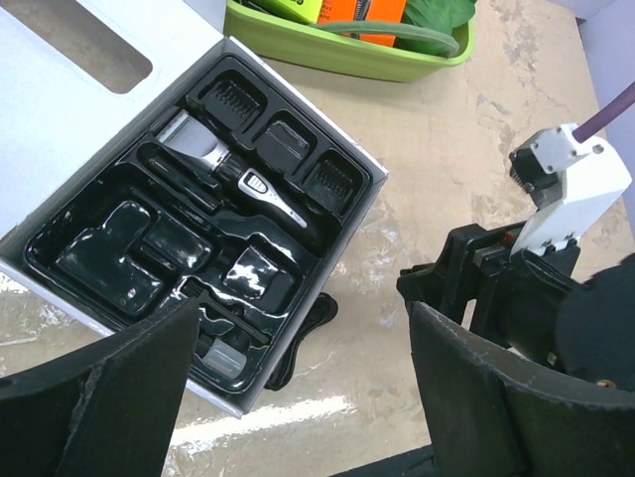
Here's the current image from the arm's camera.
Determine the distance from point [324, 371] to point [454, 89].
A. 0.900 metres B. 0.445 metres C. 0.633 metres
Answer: B.
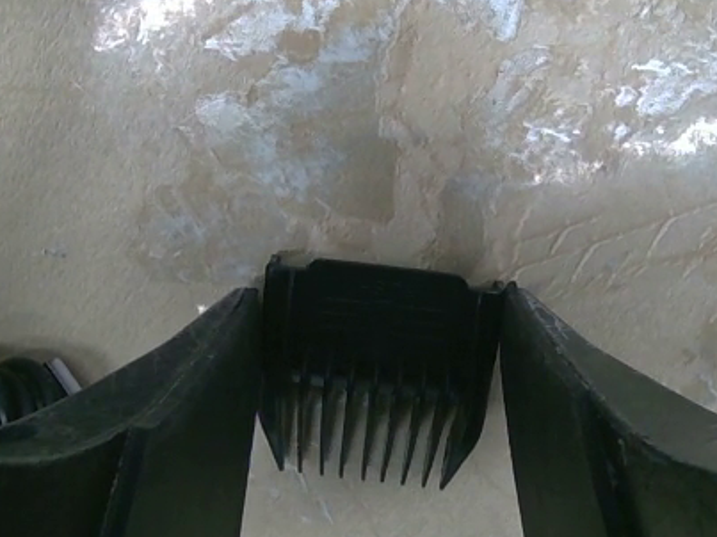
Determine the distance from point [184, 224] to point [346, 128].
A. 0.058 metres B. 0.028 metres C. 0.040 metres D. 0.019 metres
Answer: C.
